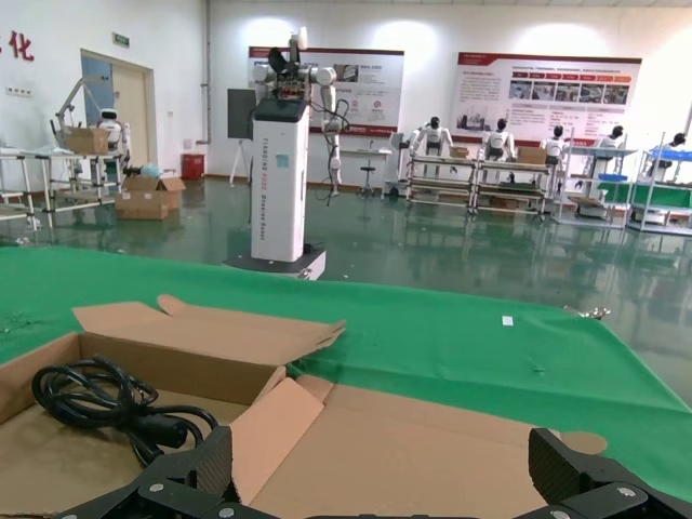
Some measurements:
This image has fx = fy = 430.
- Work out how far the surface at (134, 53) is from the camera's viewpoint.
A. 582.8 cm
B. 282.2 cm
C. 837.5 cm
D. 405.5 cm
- A
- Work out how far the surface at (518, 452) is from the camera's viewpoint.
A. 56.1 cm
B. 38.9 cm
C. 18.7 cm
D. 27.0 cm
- B
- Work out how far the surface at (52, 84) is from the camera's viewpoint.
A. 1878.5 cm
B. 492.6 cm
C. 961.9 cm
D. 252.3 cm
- B
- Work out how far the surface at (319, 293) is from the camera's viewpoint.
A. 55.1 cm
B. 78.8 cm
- B
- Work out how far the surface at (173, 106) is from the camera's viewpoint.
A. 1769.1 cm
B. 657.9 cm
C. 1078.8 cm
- B
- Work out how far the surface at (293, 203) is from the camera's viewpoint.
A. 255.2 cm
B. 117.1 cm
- A
